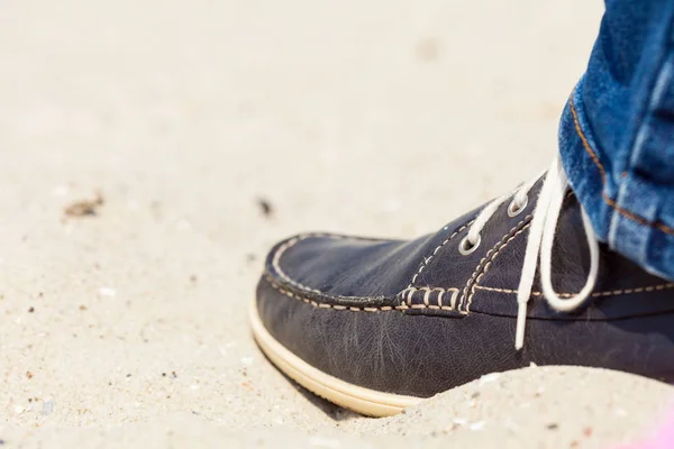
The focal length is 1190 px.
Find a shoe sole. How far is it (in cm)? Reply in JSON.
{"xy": [327, 381], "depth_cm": 54.8}
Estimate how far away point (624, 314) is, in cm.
45.4
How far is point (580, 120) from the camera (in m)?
0.455
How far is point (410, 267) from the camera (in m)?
0.522
